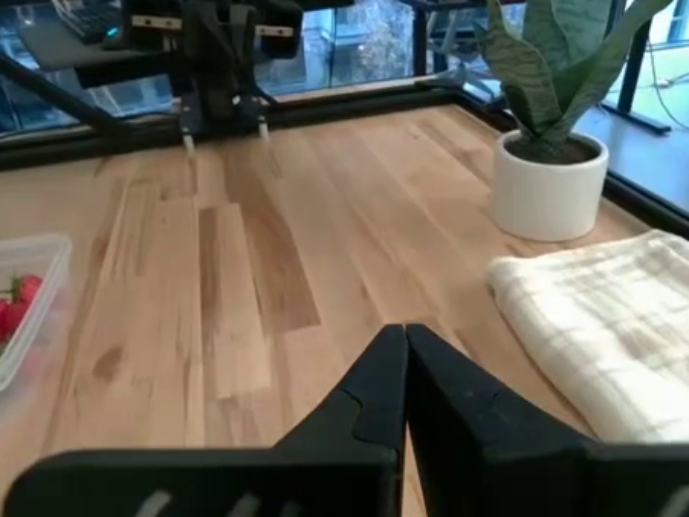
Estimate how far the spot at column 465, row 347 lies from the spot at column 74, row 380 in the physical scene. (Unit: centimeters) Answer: 27.1 cm
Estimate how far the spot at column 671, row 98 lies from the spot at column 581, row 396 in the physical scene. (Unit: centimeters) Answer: 387.8 cm
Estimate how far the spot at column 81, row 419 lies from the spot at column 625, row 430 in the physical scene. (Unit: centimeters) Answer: 31.7 cm
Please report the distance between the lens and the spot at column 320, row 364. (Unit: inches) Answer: 13.4 in
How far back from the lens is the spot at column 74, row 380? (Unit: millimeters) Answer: 347 mm
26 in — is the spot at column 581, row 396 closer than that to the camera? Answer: Yep
